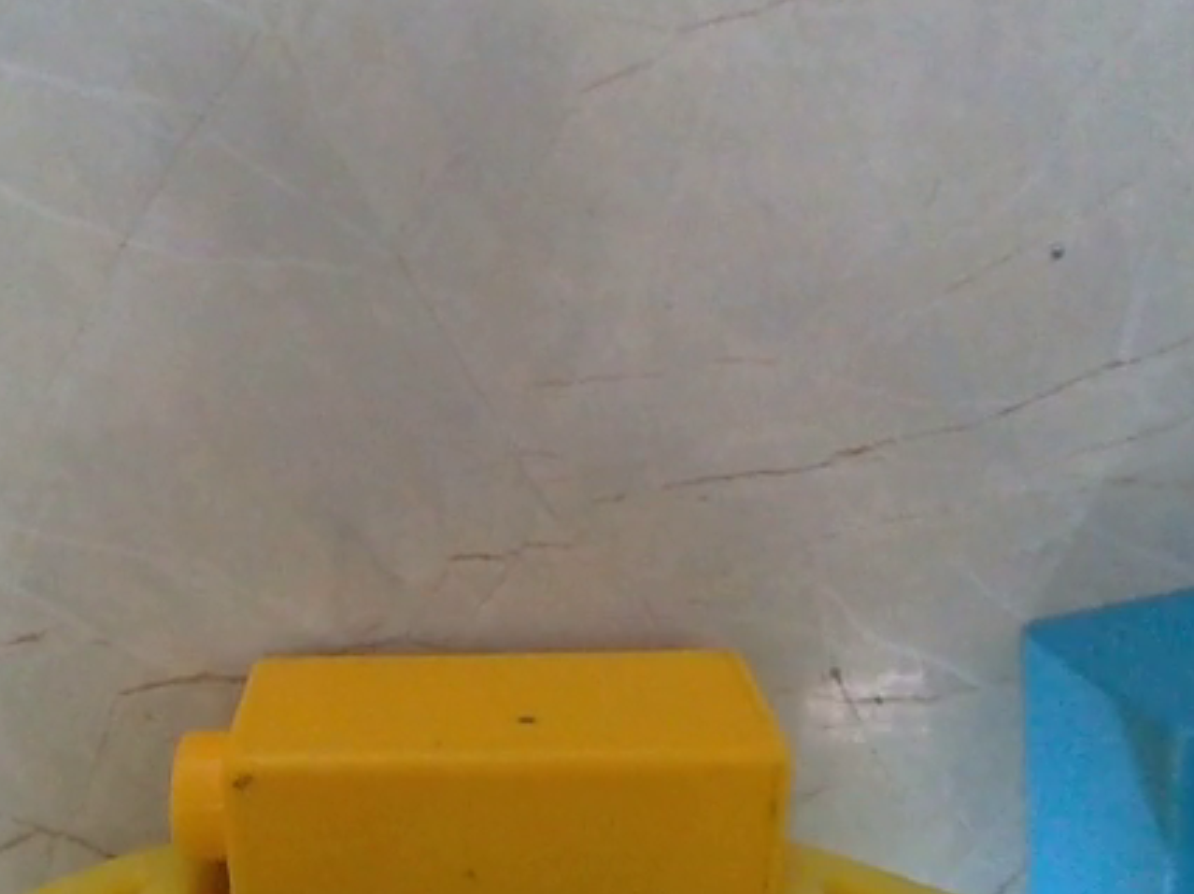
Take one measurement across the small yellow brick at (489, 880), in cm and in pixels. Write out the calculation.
Real span ≈ 3.9 cm
Edges: (231, 884), (783, 877)
Span in pixels = √((783 - 231)² + (884 - 877)²) = 552 px
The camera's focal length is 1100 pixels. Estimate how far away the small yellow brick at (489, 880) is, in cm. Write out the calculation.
Depth = focal length · real span / span in pixels = 1100 · 3.9 / 552 = 7.8 cm
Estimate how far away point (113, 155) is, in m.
0.077
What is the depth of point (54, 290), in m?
0.079
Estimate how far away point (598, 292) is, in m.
0.083
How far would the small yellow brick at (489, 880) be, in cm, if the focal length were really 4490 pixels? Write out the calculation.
Depth = focal length · real span / span in pixels = 4490 · 3.9 / 552 = 31.7 cm
